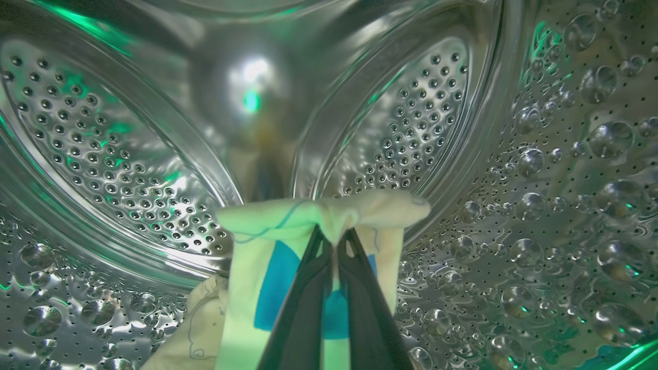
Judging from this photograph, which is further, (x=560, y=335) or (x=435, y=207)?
(x=435, y=207)

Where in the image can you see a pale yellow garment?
(318, 214)

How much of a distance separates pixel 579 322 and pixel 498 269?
6.4 centimetres

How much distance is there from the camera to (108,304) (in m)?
0.230

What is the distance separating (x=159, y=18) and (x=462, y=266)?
33.5 cm

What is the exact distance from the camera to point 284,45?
0.681 ft

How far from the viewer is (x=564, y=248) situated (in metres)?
0.176

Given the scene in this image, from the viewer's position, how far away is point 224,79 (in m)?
0.215

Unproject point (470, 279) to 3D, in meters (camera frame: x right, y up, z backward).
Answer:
(0.132, -0.095, -0.231)

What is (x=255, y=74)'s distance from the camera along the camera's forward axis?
216mm

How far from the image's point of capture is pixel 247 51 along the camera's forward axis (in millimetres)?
205

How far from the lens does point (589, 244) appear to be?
0.161 m

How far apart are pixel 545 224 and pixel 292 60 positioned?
246mm

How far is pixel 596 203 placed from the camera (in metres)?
0.161

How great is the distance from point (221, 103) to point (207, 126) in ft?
0.088

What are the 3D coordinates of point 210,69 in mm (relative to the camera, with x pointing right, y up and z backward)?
(-100, 92, -210)
